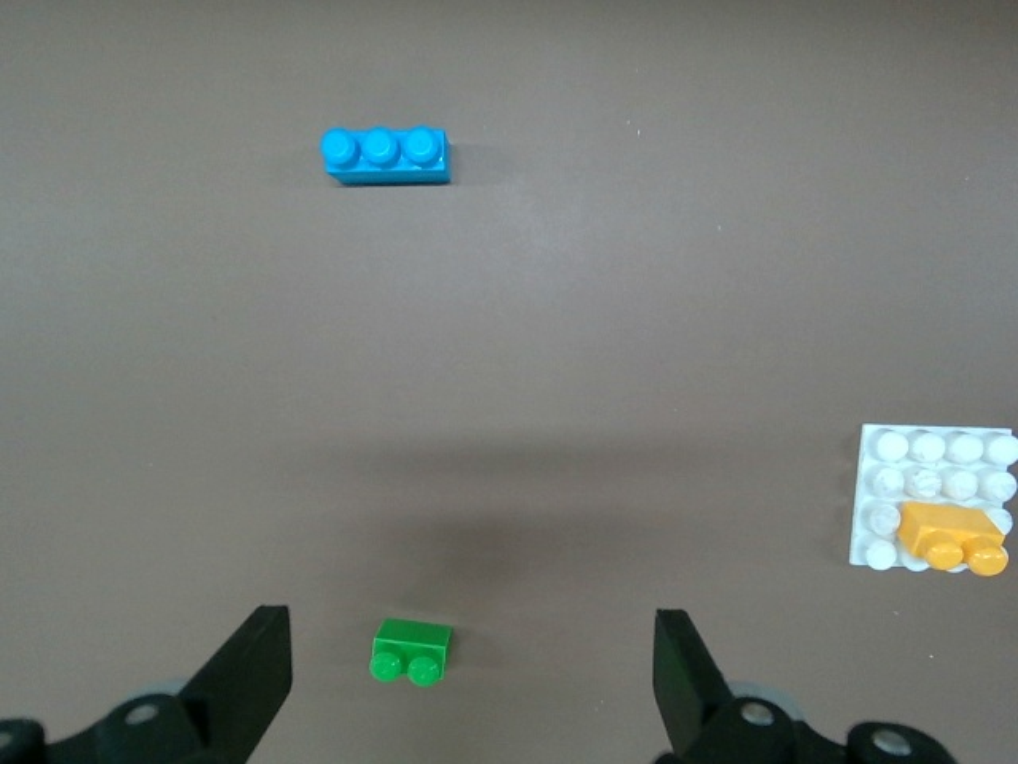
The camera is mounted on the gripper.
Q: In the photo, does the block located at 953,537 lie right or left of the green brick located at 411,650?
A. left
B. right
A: B. right
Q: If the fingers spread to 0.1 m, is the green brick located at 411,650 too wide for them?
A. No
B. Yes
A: A. No
